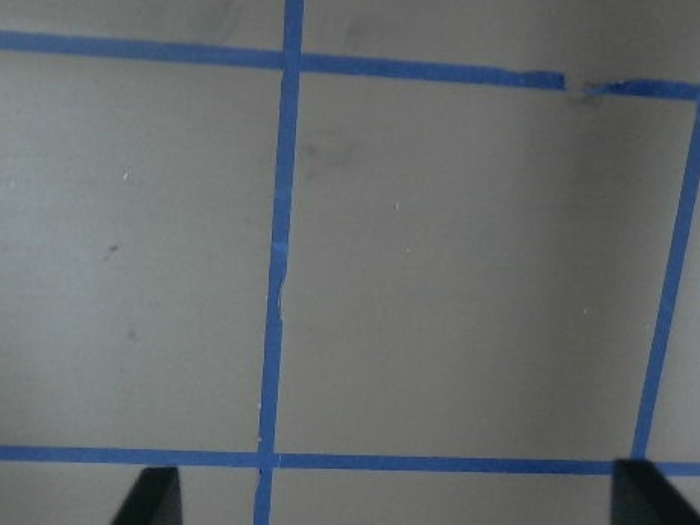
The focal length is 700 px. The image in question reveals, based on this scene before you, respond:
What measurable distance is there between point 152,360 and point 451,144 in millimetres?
215

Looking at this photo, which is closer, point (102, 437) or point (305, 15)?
point (305, 15)

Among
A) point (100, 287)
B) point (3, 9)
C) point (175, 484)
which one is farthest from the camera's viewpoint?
point (100, 287)

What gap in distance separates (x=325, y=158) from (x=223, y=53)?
7.9 centimetres

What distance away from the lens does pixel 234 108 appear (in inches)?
14.94

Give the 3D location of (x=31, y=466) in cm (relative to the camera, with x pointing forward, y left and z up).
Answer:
(42.9, 19.2, -12.3)

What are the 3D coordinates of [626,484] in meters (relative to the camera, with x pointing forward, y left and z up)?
(0.141, -0.054, -0.044)

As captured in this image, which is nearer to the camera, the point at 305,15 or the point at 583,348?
the point at 305,15

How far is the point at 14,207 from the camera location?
38.5 cm

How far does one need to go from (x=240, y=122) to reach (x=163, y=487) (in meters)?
0.275

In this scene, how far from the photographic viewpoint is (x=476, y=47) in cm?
38.0

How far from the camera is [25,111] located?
1.217ft

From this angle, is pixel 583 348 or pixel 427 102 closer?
pixel 427 102

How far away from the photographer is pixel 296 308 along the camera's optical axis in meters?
0.415

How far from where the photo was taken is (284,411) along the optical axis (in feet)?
1.419

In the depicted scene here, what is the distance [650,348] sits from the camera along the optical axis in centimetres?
44.0

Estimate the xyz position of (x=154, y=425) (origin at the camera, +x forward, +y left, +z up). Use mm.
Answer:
(428, 118, -98)

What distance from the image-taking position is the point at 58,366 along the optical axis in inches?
16.26

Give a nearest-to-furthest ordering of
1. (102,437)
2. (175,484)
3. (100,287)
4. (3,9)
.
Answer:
(175,484), (3,9), (100,287), (102,437)

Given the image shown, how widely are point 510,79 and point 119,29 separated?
8.42 inches

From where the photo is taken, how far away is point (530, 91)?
1.278 feet

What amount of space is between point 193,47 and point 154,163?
67 millimetres

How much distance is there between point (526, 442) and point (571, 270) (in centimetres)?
11.5
